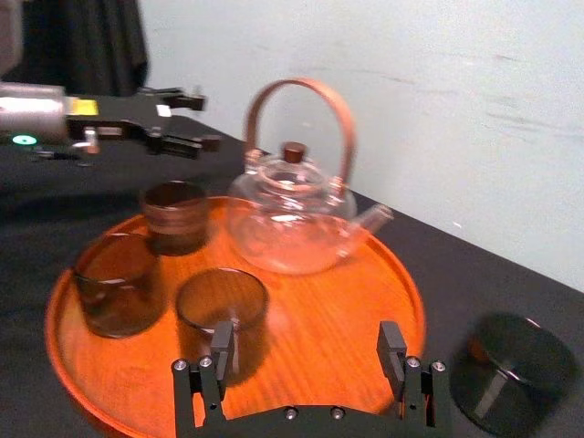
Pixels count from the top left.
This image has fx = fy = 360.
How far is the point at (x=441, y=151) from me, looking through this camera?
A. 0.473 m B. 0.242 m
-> A
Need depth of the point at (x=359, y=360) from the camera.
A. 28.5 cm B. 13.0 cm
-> A
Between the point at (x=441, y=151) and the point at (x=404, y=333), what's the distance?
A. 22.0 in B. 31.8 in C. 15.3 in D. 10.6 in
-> D
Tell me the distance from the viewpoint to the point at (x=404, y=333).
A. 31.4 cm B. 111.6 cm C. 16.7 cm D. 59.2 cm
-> A
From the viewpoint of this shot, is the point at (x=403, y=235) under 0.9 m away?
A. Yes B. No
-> A
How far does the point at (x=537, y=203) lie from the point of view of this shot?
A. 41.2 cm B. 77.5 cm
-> A
